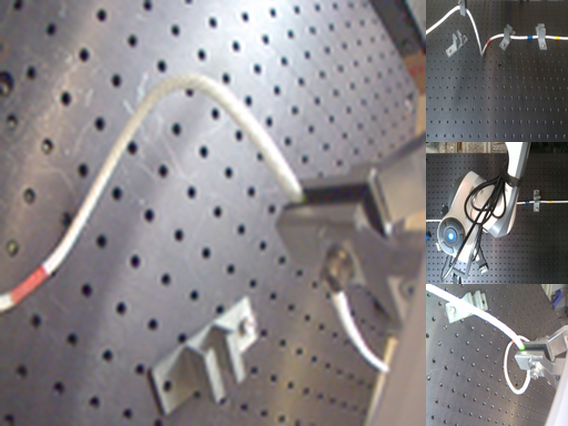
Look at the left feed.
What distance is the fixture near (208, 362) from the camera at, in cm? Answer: 23.4
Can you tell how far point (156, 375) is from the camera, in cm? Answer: 24.0
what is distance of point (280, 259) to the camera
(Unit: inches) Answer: 13.0
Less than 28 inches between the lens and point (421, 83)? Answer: No
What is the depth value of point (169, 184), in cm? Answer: 25.2
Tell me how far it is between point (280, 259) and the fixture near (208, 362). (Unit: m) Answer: 0.123
